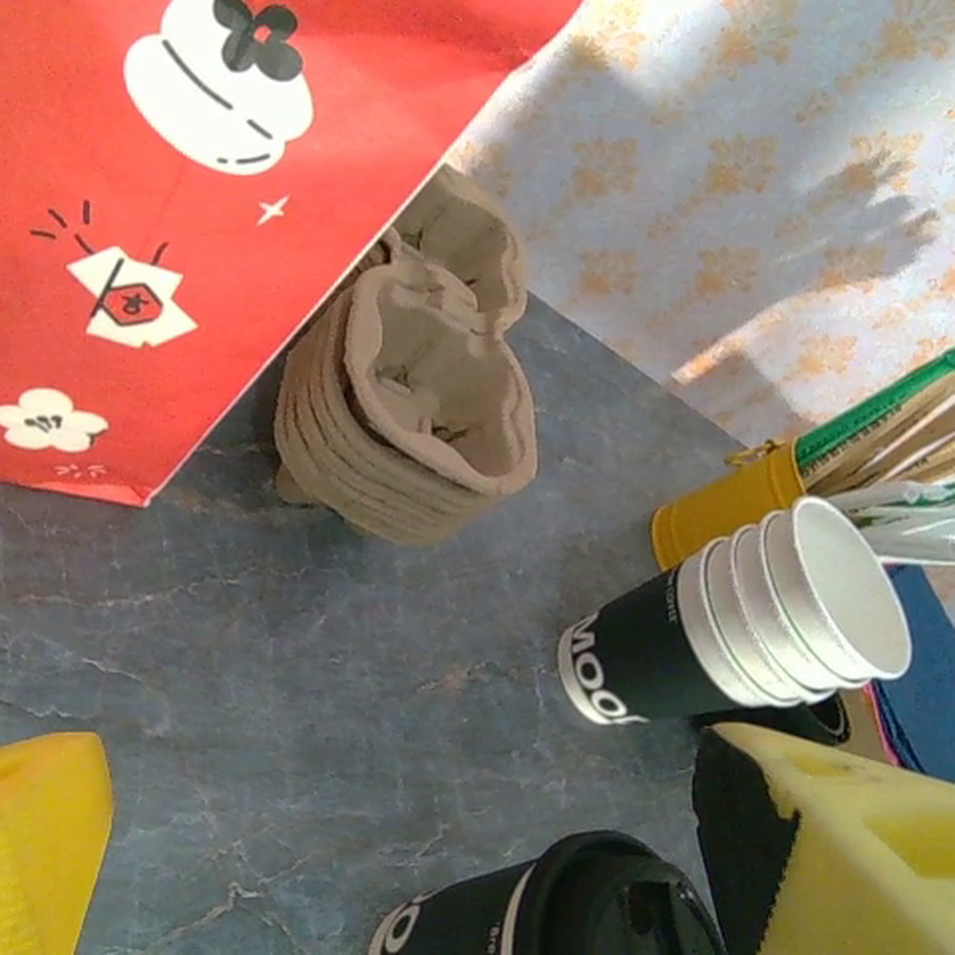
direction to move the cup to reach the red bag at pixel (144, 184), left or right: left
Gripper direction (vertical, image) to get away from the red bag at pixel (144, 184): down.
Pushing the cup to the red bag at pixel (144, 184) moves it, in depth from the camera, closer
